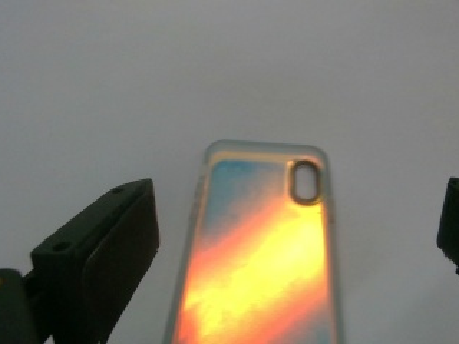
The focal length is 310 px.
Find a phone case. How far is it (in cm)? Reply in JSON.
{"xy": [258, 258], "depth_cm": 16.3}
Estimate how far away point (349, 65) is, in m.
0.274
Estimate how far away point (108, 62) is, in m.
0.249
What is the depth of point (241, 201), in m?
0.183
